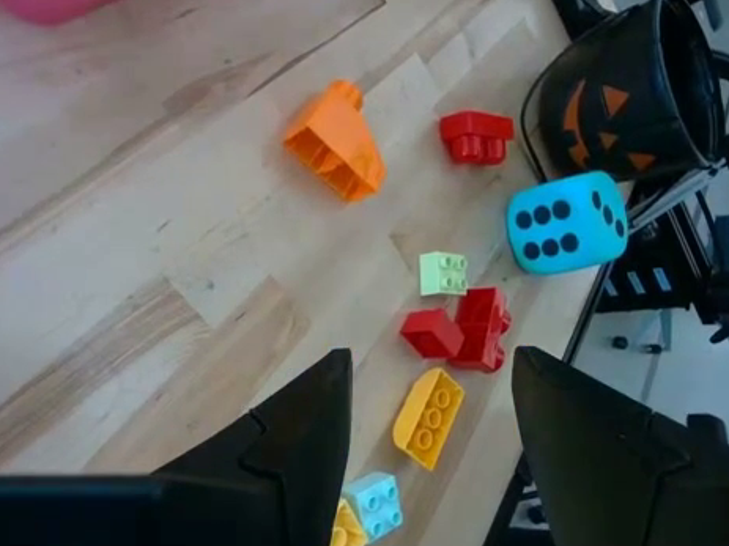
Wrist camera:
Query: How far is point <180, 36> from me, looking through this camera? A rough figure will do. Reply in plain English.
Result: As far as I can tell, point <180, 36> is 296 mm from the camera.
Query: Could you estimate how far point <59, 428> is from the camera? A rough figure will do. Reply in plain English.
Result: The distance between the camera and point <59, 428> comes out to 234 mm.
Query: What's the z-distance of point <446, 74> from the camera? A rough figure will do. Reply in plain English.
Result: The estimated depth of point <446, 74> from the camera is 446 mm.
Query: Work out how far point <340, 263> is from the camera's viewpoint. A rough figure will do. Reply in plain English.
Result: Point <340, 263> lies at roughly 346 mm from the camera.
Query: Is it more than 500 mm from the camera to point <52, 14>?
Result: Nope
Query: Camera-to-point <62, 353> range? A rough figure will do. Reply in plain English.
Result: Point <62, 353> appears at a camera distance of 239 mm.
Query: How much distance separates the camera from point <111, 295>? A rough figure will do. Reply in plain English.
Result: Point <111, 295> sits 255 mm from the camera.
